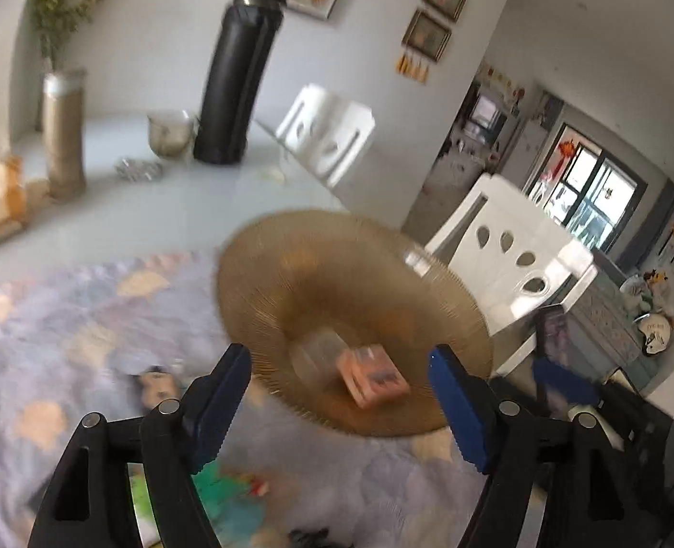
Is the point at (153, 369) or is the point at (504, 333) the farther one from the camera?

the point at (504, 333)

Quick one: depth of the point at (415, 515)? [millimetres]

~174 millimeters

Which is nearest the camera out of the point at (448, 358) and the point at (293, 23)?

the point at (448, 358)

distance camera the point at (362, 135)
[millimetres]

~655 millimeters

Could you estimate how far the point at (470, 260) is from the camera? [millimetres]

~663 millimeters

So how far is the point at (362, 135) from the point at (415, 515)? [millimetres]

~716 millimeters

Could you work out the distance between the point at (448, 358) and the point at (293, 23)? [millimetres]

~1067 millimeters

